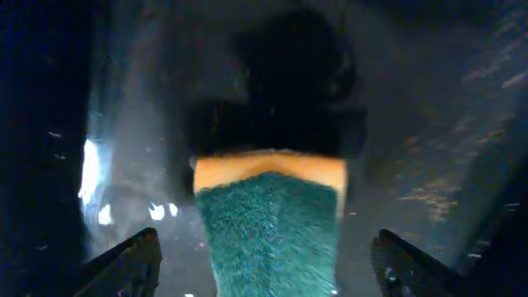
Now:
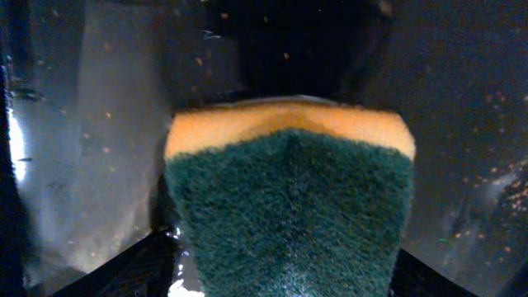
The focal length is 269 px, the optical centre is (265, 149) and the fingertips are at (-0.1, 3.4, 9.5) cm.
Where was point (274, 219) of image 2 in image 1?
[261, 228]
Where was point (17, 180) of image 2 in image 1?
[82, 198]
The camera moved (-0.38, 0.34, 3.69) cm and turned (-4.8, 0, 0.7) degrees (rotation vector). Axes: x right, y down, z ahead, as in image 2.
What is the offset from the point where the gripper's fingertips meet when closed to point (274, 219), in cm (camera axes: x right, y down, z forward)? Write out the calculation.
In image 1: (261, 228)
Lens distortion: small
Corrected for the turn = (261, 228) rotated by (4.8, 0, -0.7) degrees = (262, 204)
Disparity in y = 204 - 219 = -15 px
Pixels from centre = 204 - 149 = 55 px
Depth = (focal length * move down - pixels from centre * move ahead) / disparity = (269 * 0.34 - 55 * 3.69) / (-15) = (91.46 - 202.95) / (-15) = -111.49 / (-15) = 7.4 cm
Right of the camera = (x - centre x) * depth / focal length = (274 - 265) * 7.4 / 269 = 0.2 cm
Down from the camera = (y - centre y) * depth / focal length = (219 - 149) * 7.4 / 269 = 1.9 cm
Offset = (right, down, depth) - fingertips = (0.2, 1.9, 7.4) - (-0.1, 3.4, 9.5) = (0.3, -1.5, -2.1) cm
Between the fingers? no
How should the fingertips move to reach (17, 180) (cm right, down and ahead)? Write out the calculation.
In image 1: (82, 198)
Lens distortion: small
Corrected for the turn = (82, 198) rotated by (4.8, 0, -0.7) degrees = (85, 177)
Disparity in x = 85 - 17 = 68 px
Pixels from centre = 85 - 265 = -180 px
Depth = (focal length * move right - pixels from centre * move ahead) / disparity = (269 * (-0.38) - (-180) * 3.69) / 68 = (-102.22 - (-664.2)) / 68 = 561.98 / 68 = 8.3 cm
Right of the camera = (x - centre x) * depth / focal length = (17 - 265) * 8.3 / 269 = -7.7 cm
Down from the camera = (y - centre y) * depth / focal length = (180 - 149) * 8.3 / 269 = 1.0 cm
Offset = (right, down, depth) - fingertips = (-7.7, 1.0, 8.3) - (-0.1, 3.4, 9.5) = (-7.6, -2.4, -1.2) cm
Between the fingers? no
